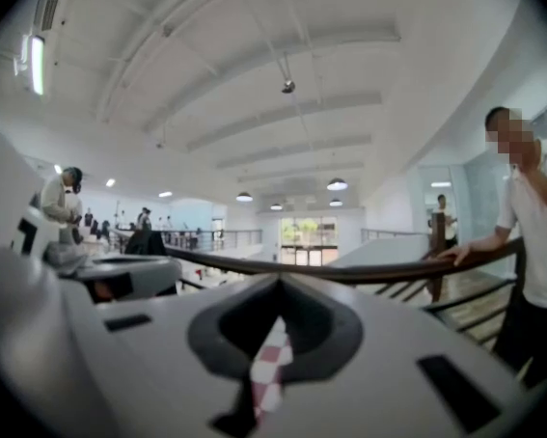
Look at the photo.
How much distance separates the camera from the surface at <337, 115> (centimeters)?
Around 260.3 cm
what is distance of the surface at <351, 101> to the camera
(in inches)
Around 84.6 in
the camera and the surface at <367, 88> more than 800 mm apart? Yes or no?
Yes
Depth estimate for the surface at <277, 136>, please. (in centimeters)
Around 362.0 cm
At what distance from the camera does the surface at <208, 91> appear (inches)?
Around 72.8 in
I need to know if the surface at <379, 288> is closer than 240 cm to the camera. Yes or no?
Yes
